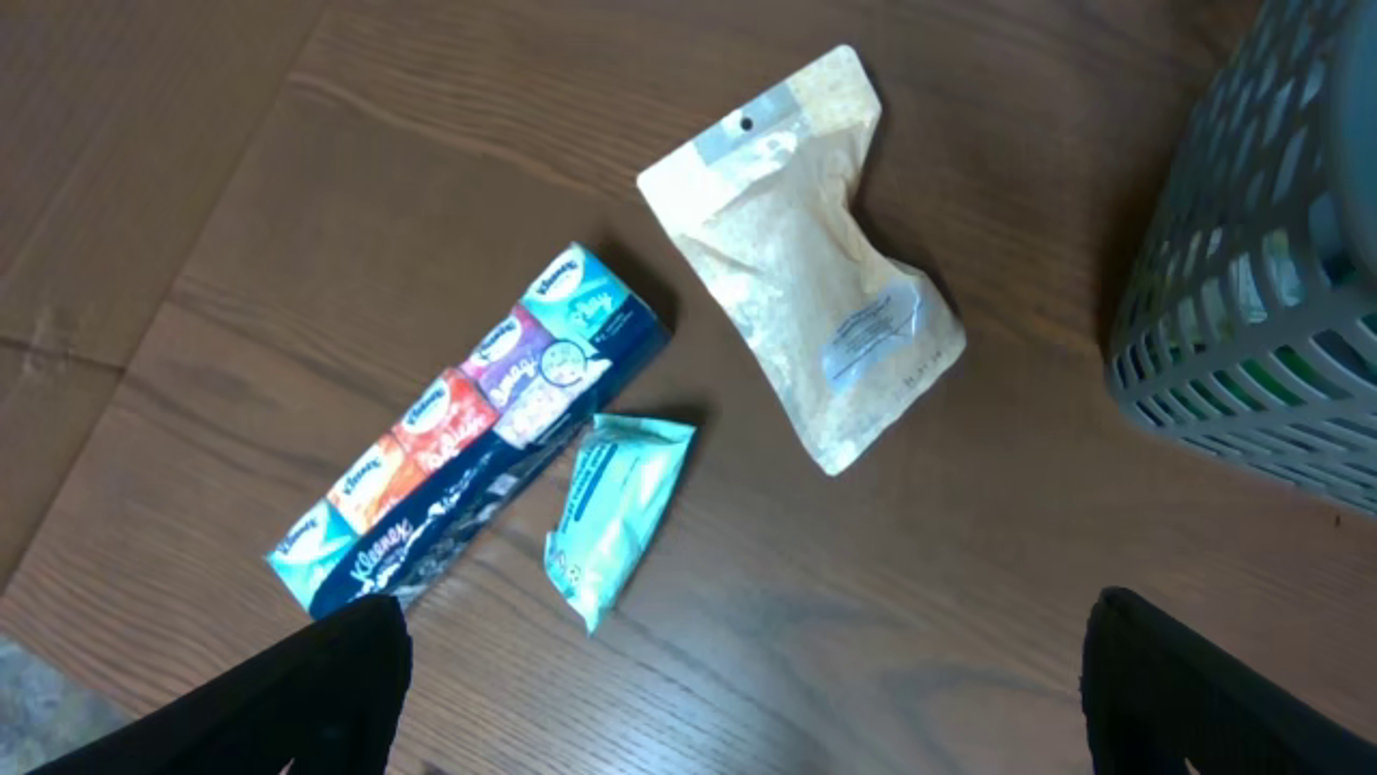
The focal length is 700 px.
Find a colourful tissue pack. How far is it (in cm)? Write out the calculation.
Position in the image: (504, 407)
Edges: (308, 609), (623, 287)
Size in the image = sqrt((623 - 308)**2 + (609 - 287)**2) = 450 px
Actual size ~ 26.1 cm
Depth = focal length * actual size / size in the image = 700 * 26.1 / 450 = 40.6 cm
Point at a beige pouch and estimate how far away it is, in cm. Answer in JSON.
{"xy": [844, 319], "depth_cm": 39.6}
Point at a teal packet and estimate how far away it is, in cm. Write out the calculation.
Position in the image: (633, 451)
Edges: (571, 605), (645, 421)
Size in the image = sqrt((645 - 571)**2 + (605 - 421)**2) = 198 px
Actual size ~ 11.3 cm
Depth = focal length * actual size / size in the image = 700 * 11.3 / 198 = 39.9 cm
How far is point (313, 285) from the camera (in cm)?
51.0
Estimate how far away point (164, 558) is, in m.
0.485
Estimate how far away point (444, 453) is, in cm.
40.2
